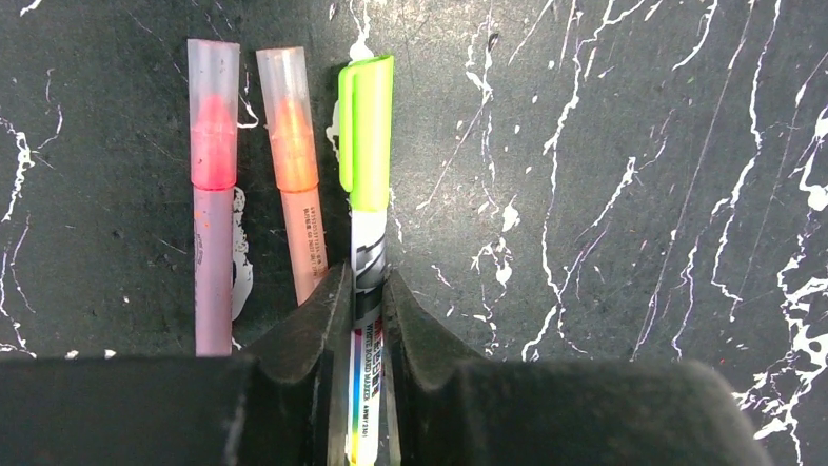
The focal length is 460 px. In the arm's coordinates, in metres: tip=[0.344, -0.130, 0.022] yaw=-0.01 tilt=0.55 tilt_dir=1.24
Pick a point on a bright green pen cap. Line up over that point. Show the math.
Bright green pen cap: at (367, 76)
Where the gripper would land: (364, 266)
Gap right in the image ≈ -0.002 m
Gap up in the image ≈ 0.063 m
Image right, in the arm's axes = (cos(yaw), sin(yaw)) = (cos(-0.01), sin(-0.01)) = (1.000, -0.010)
Image up, in the arm's axes = (-sin(yaw), cos(yaw)) = (0.010, 1.000)
Move = gap right × image right + gap up × image up = -0.002 × (1.000, -0.010) + 0.063 × (0.010, 1.000) = (-0.001, 0.063) m
Goal = tip + move = (0.344, -0.130) + (-0.001, 0.063) = (0.343, -0.067) m
Distance to move = √((-0.001)² + 0.063²) = 0.063 m
Lined up already (within 0.02 m)? 0.063 ≥ 0.02, so no
